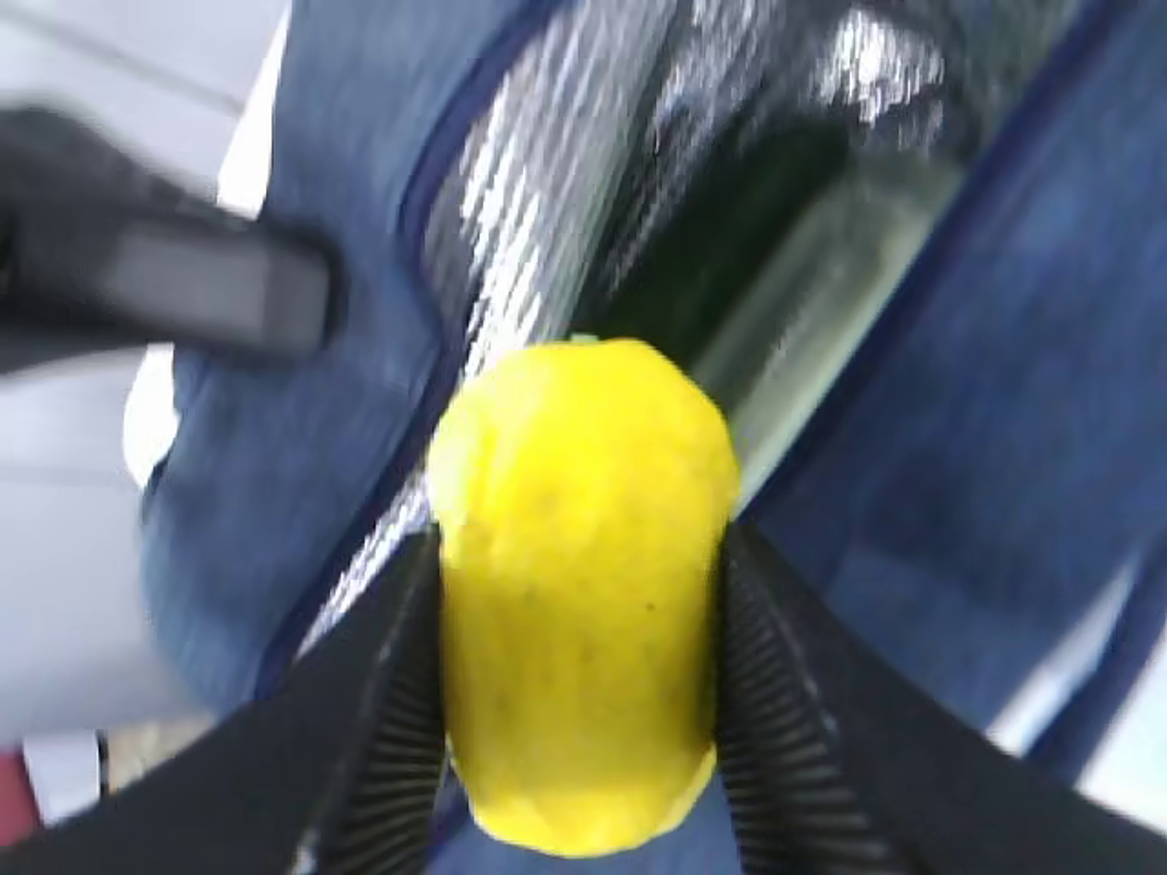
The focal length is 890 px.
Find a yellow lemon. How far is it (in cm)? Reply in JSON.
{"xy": [580, 473], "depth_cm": 10.6}
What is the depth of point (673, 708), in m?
0.107
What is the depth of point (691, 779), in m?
0.111
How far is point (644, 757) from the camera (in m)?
0.106
